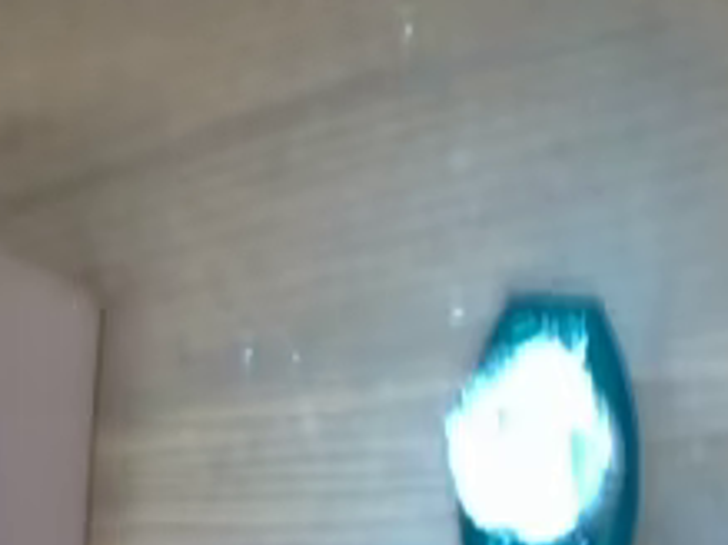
<question>I'd like the distance from the camera to point x=580, y=297.</question>
<answer>37.0 cm.</answer>
<question>What's the distance to point x=88, y=503 from the camera position?</question>
<answer>39.0 cm.</answer>
<question>Estimate how far from the lens point x=181, y=91 is.</question>
<answer>42.3 cm.</answer>
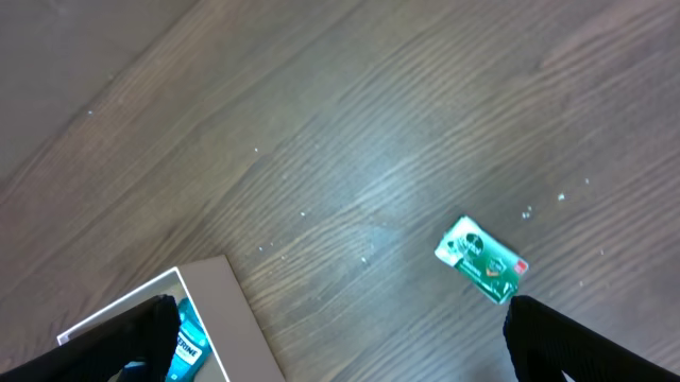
<question>I'd like the distance from the camera to point x=247, y=343.</question>
<answer>41.1 cm.</answer>
<question>What's the distance to point x=193, y=299 from the camera position?</question>
<answer>37.4 cm.</answer>
<question>Estimate how far from the lens point x=81, y=347 is.</question>
<answer>6.5 cm.</answer>
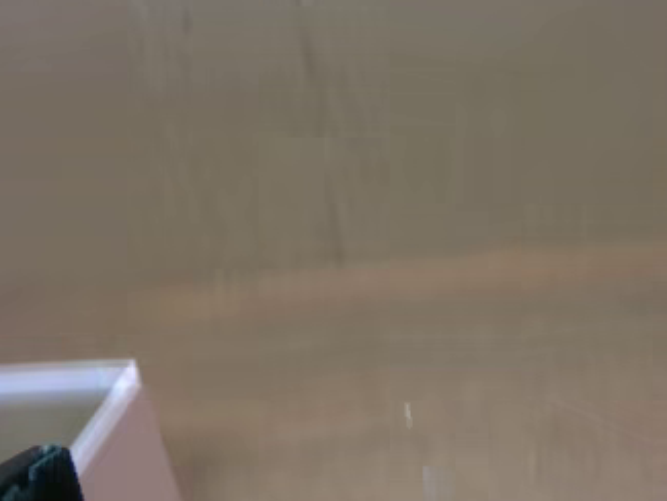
<question>I'd like the distance from the camera to point x=393, y=393.</question>
<answer>44.9 cm.</answer>
<question>What's the distance to point x=52, y=233 from the camera position?</question>
<answer>68.2 cm.</answer>
<question>Estimate how far from the lens point x=179, y=107 is.</question>
<answer>61.0 cm.</answer>
